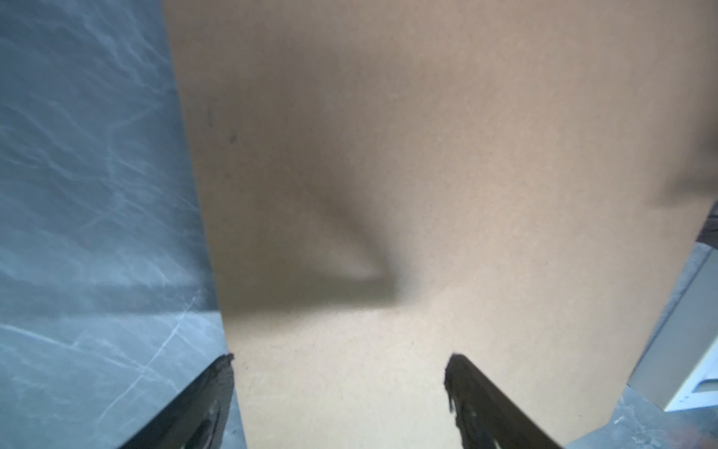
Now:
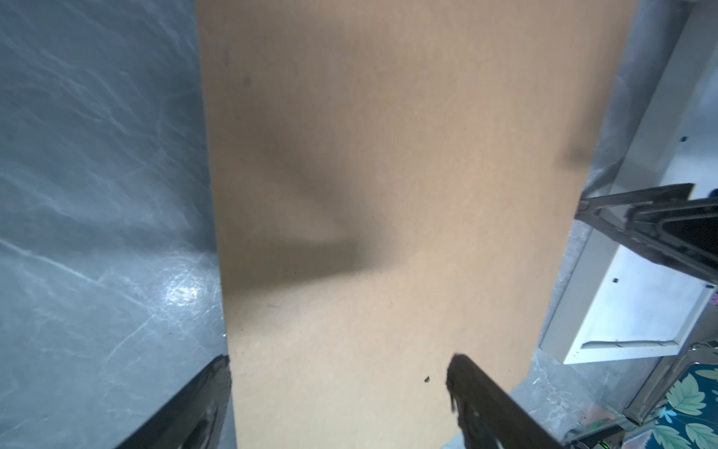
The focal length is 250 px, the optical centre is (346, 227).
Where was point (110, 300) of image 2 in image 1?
[90, 364]
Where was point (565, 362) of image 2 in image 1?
[668, 408]
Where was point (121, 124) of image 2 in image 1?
[63, 167]
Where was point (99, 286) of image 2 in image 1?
[75, 351]
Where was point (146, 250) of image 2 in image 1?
[121, 310]
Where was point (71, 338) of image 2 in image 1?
[57, 403]
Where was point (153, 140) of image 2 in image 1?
[106, 182]
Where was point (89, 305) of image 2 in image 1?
[69, 370]
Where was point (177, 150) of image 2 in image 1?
[138, 192]
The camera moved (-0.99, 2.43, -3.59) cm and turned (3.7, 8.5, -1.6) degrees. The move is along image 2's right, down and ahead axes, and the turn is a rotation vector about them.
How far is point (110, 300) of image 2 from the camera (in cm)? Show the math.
Same point in image 1: (90, 364)
Lens distortion: small, but non-square pixels can throw off triangulation
Depth ~ 12.0 cm
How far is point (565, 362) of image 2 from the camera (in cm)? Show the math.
Same point in image 1: (668, 408)
Lens distortion: small, but non-square pixels can throw off triangulation
Depth ~ 27.1 cm
